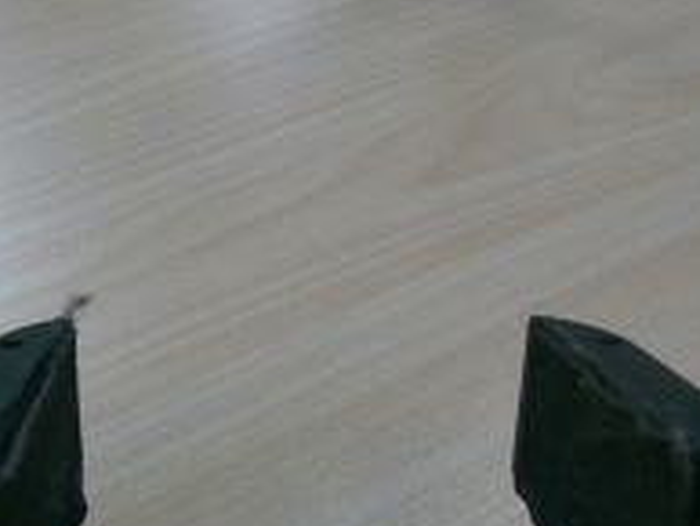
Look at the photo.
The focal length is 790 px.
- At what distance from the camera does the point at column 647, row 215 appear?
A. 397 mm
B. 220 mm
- B
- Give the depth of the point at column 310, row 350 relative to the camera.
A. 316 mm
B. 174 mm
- B
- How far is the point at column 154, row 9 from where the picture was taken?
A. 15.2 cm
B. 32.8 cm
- B
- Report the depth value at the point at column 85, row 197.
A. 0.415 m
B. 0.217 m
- B
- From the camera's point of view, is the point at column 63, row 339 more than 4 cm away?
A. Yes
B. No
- A
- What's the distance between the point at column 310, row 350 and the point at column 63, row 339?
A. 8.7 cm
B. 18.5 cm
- A
